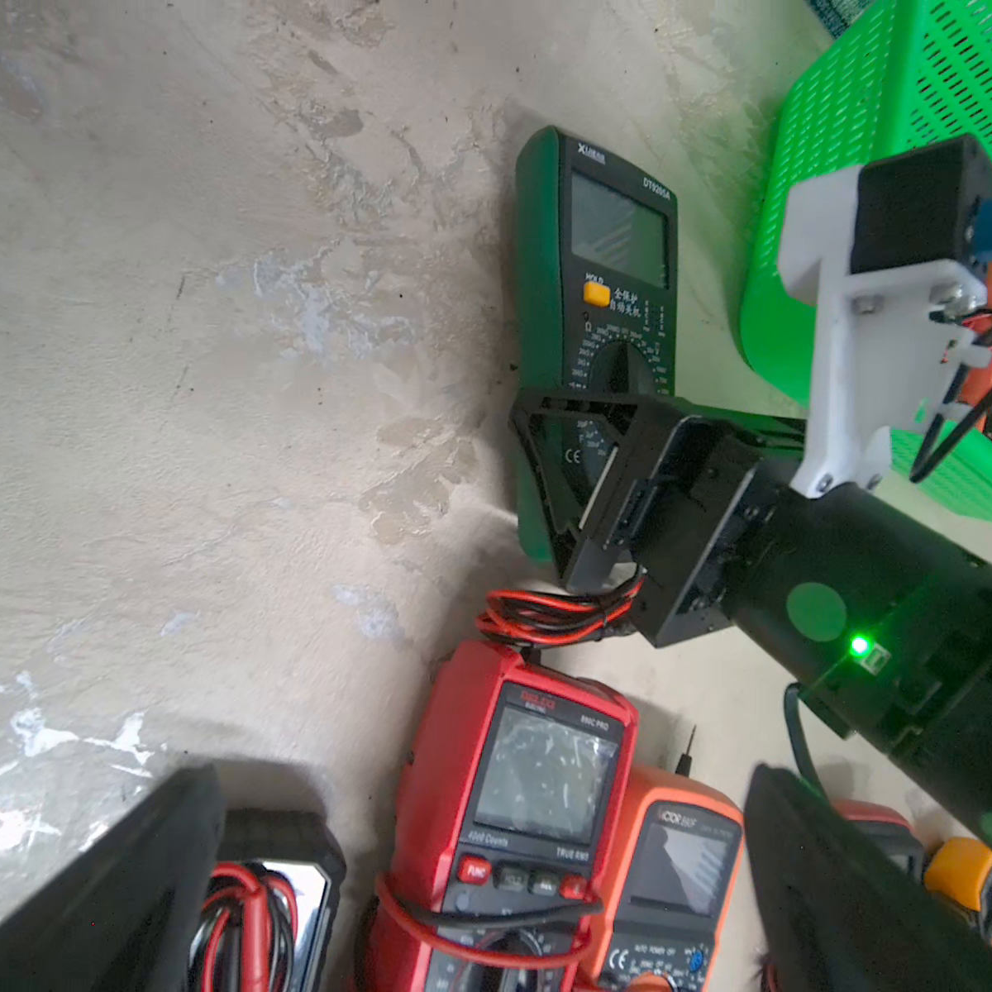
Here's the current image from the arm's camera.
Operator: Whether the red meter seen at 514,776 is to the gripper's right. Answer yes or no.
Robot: yes
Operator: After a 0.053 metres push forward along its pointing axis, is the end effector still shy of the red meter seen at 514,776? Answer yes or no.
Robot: yes
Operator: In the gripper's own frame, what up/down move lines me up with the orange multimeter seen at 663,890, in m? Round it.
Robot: Move 0.17 metres down.
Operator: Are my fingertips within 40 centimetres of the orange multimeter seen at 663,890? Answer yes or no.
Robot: yes
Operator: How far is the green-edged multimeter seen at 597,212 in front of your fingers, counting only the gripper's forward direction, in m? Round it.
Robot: Looks like 0.21 metres.
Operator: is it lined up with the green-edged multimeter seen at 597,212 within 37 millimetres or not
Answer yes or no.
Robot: no
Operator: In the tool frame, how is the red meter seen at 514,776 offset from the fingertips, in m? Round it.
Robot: Move 0.01 metres right, 0.09 metres down and 0.07 metres forward.
